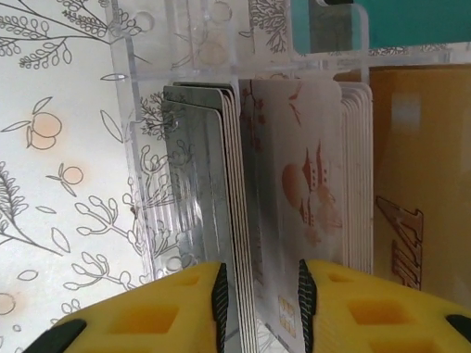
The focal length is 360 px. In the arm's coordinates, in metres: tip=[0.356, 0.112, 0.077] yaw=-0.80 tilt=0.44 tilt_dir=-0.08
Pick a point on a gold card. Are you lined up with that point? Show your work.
Gold card: pixel (451, 186)
Spot straight below the gripper: (257, 268)
Error right in the image ≈ 0.029 m
Error up in the image ≈ 0.029 m
Image right, in the arm's axes = (cos(yaw), sin(yaw)) = (cos(-0.80), sin(-0.80)) = (0.697, -0.717)
Image up, in the arm's axes = (-sin(yaw), cos(yaw)) = (0.717, 0.697)
Move = error right × image right + error up × image up = 0.029 × (0.697, -0.717) + 0.029 × (0.717, 0.697) = (0.041, -0.001) m
Goal = tip + move = (0.356, 0.112) + (0.041, -0.001) = (0.397, 0.111) m
Length of the move = √(0.041² + (-0.001)²) = 0.041 m
Lined up (within 0.02 m)? 0.041 ≥ 0.02, so no
